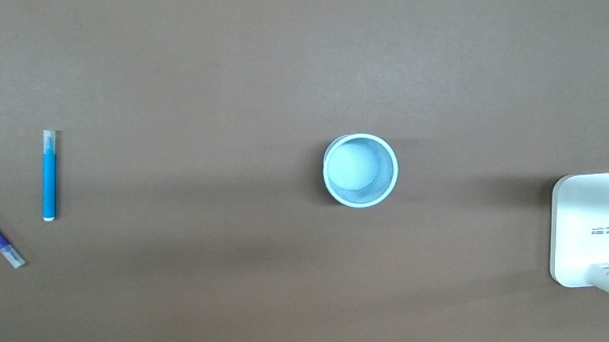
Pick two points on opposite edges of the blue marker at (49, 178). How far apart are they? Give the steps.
Physical size ≈ 12.9 cm
Endpoints: (49, 131), (49, 220)
Apparent size = 220 - 131 = 89 px
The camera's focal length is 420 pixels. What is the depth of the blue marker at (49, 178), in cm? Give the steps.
Depth = focal length * physical size / apparent size = 420 * 12.9 / 89 = 60.9 cm
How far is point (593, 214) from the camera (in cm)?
59.2
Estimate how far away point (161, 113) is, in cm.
58.5
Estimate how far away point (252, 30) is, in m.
0.562
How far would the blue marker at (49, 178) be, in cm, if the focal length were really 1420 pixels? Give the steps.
Depth = focal length * physical size / apparent size = 1420 * 12.9 / 89 = 205.8 cm
